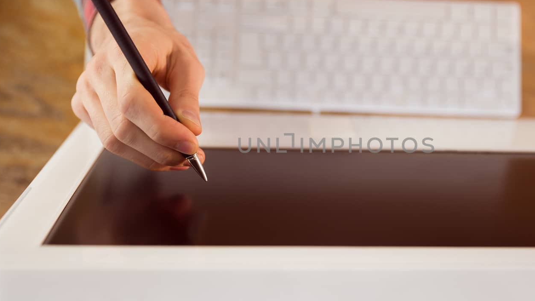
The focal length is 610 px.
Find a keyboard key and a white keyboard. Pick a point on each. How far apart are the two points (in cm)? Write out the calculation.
Keyboard key: at (388, 8), depth ≈ 61.6 cm
White keyboard: at (353, 51), depth ≈ 61.1 cm
Gap across the image ≈ 5.7 cm
Depth gap = 61.6 - 61.1 = 0.5 cm
Total distance = √(gap across the image² + depth gap²) = √(5.7² + 0.5²) = 5.7 cm
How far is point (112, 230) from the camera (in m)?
0.402
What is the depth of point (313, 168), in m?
0.486
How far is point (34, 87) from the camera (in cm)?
60.9
